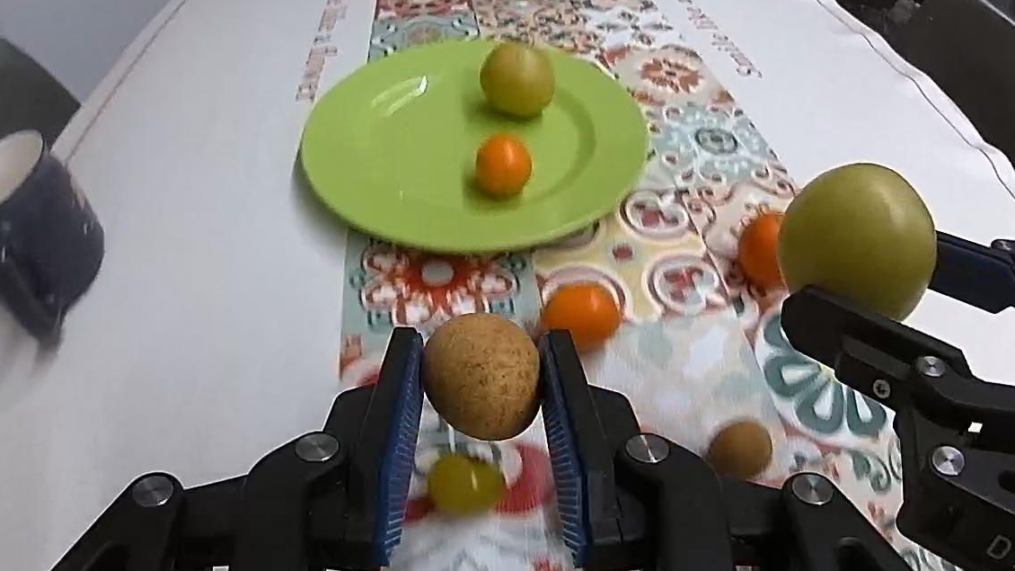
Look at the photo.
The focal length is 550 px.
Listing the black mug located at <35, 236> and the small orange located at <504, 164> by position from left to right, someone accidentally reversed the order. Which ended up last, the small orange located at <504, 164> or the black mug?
the black mug
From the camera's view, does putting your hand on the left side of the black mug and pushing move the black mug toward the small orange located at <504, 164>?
yes
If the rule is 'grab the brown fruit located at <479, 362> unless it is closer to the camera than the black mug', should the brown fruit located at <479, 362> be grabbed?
no
